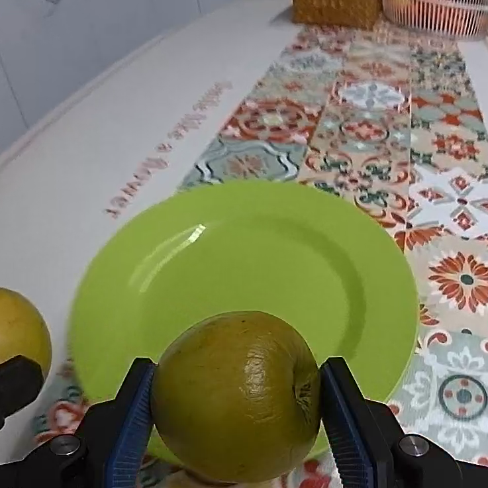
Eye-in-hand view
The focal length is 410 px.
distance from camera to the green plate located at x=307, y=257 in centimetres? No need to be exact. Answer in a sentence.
I'd estimate 28 centimeters.

